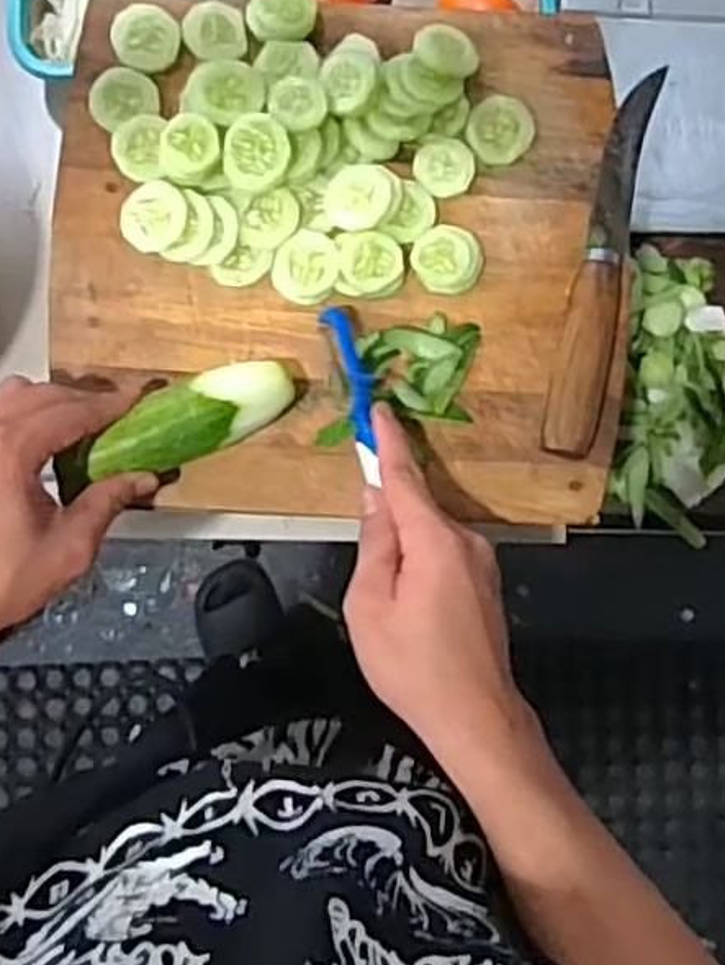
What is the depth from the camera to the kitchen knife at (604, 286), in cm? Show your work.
Edge pixels: (646, 74), (562, 456)
Real size across the line of sight ≈ 20.4 cm
Size in the image = √((646 − 562)² + (456 − 74)²) = 391 px
Focal length ≈ 980 px
Distance from the camera = focal length × real size / size in the image = 980 × 20.4 / 391 = 51.1 cm
